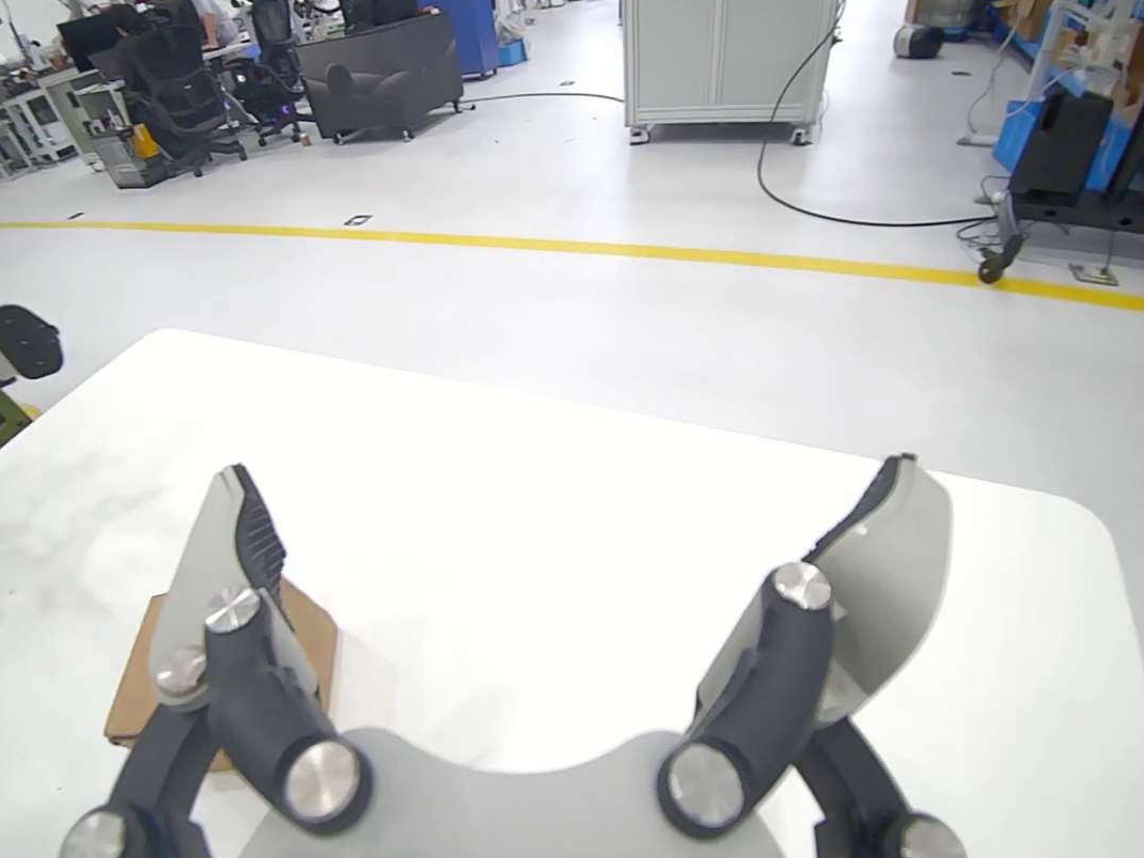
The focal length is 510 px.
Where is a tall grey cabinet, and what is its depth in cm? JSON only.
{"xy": [724, 19], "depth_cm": 204.0}
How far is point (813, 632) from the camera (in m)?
0.075
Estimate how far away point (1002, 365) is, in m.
1.240
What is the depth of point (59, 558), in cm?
42.8
